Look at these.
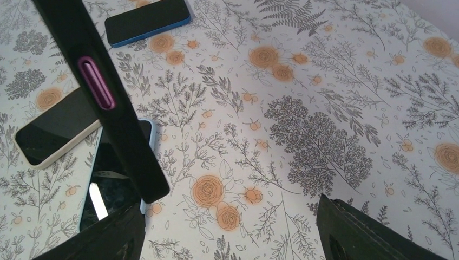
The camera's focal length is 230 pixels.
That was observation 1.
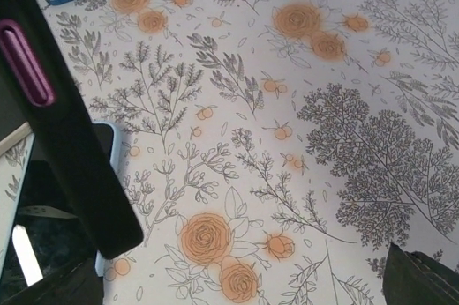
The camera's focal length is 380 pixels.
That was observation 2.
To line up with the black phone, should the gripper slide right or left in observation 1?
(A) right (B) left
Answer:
(B)
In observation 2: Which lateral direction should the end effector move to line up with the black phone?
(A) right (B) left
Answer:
(B)
